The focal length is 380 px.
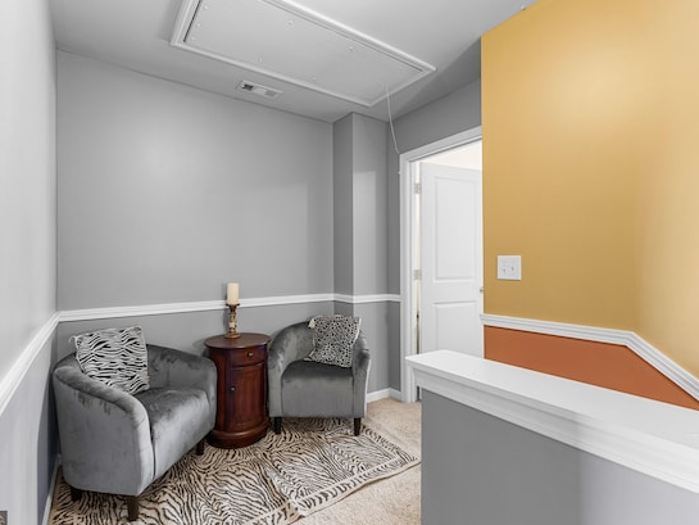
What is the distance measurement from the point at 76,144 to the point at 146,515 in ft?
7.16

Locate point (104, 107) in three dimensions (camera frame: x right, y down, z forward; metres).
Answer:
(-1.62, -1.02, 2.48)

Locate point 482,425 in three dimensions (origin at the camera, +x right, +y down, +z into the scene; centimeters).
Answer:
(31, 38, 92)

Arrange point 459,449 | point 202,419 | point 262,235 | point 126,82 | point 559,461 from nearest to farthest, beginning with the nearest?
point 559,461 < point 459,449 < point 202,419 < point 126,82 < point 262,235

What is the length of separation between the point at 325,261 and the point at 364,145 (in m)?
1.10

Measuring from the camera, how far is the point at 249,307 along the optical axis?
3.06 m

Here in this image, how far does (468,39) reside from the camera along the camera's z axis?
2.28m

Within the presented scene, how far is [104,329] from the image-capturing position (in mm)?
2437

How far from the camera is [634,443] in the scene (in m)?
0.64

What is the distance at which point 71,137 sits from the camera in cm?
237

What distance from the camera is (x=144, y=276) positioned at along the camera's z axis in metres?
2.61

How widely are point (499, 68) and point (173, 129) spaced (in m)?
2.18

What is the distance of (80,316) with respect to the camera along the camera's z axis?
237cm

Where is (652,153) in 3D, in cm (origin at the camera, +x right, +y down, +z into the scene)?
(118, -43, 156)

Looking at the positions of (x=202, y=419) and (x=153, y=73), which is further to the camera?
(x=153, y=73)

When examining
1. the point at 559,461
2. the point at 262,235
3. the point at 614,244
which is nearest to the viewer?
the point at 559,461

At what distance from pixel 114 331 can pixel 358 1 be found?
7.54 feet

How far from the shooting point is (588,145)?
181 cm

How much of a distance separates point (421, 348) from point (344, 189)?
158 centimetres

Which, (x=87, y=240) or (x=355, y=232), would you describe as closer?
(x=87, y=240)

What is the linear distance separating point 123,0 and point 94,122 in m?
0.85

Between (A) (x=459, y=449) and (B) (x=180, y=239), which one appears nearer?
(A) (x=459, y=449)

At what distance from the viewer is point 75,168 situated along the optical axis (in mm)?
2377
